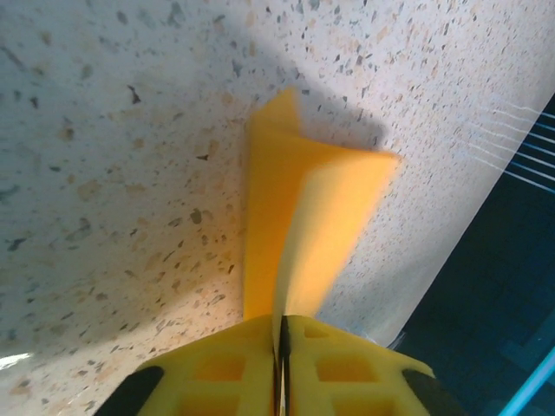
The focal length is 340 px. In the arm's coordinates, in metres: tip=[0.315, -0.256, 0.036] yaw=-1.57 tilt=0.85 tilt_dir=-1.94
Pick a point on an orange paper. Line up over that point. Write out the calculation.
Orange paper: pixel (303, 217)
Where the gripper would land: (221, 277)
Offset right in the picture: about 0.035 m
Offset up in the picture: about 0.005 m
Picture right, in the arm's axes = (cos(yaw), sin(yaw)) = (cos(-1.57), sin(-1.57)) = (0.001, -1.000)
Picture up, in the arm's axes = (-sin(yaw), cos(yaw)) = (1.000, 0.001)
Move = offset right * picture right + offset up * picture up = 0.035 * (0.001, -1.000) + 0.005 * (1.000, 0.001) = (0.005, -0.035) m
Target = tip + move = (0.315, -0.256) + (0.005, -0.035) = (0.320, -0.291) m
Length of the move = sqrt(0.005^2 + (-0.035)^2) = 0.035 m
Lined up already (within 0.02 m)? 0.035 >= 0.02, so no
